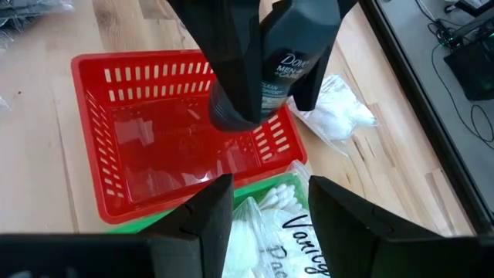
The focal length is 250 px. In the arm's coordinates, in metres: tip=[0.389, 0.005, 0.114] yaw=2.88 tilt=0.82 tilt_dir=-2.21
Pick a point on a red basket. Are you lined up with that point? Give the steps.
Red basket: at (92, 139)
Going straight down, the gripper lands at: (206, 212)
Offset right in the picture ≈ -0.086 m
Offset up in the picture ≈ 0.034 m
Picture right, in the arm's axes = (cos(yaw), sin(yaw)) = (cos(2.88), sin(2.88)) = (-0.966, 0.259)
Picture up, in the arm's axes = (-sin(yaw), cos(yaw)) = (-0.259, -0.966)
Move = offset right × picture right + offset up × picture up = -0.086 × (-0.966, 0.259) + 0.034 × (-0.259, -0.966) = (0.074, -0.055) m
Goal = tip + move = (0.389, 0.005) + (0.074, -0.055) = (0.463, -0.050) m
Distance to move = √(0.074² + (-0.055)²) = 0.092 m
Lined up (within 0.02 m)? 0.092 ≥ 0.02, so no
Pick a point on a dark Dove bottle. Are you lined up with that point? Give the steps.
Dark Dove bottle: at (274, 77)
Going straight down, the gripper lands at: (206, 212)
Offset right in the picture ≈ -0.001 m
Offset up in the picture ≈ 0.049 m
Picture right, in the arm's axes = (cos(yaw), sin(yaw)) = (cos(2.88), sin(2.88)) = (-0.966, 0.259)
Picture up, in the arm's axes = (-sin(yaw), cos(yaw)) = (-0.259, -0.966)
Move = offset right × picture right + offset up × picture up = -0.001 × (-0.966, 0.259) + 0.049 × (-0.259, -0.966) = (-0.012, -0.048) m
Goal = tip + move = (0.389, 0.005) + (-0.012, -0.048) = (0.377, -0.043) m
Distance to move = √((-0.012)² + (-0.048)²) = 0.049 m
Lined up (within 0.02 m)? 0.049 ≥ 0.02, so no
